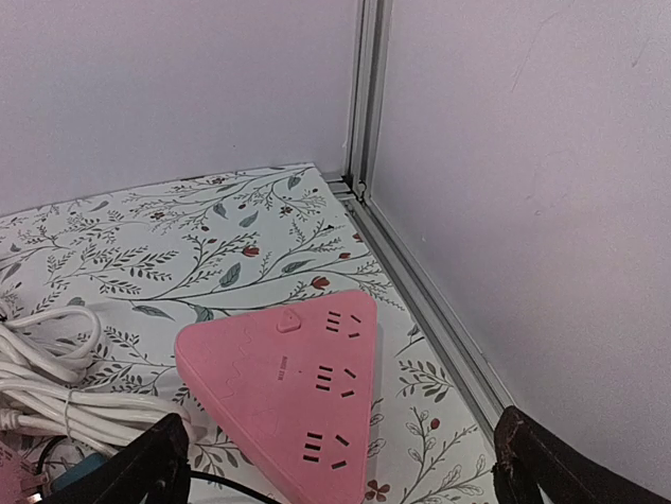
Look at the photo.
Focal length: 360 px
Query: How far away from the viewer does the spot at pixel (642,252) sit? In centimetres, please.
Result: It's about 14.4 cm away.
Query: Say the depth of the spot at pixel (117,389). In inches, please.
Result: About 8.0 in from the camera.
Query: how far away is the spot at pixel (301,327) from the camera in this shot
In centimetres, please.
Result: Maybe 21.3 cm.
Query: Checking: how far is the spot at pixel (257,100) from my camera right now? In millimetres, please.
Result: About 397 mm.
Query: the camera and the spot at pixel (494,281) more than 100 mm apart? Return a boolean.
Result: True
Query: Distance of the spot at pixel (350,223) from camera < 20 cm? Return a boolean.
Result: False
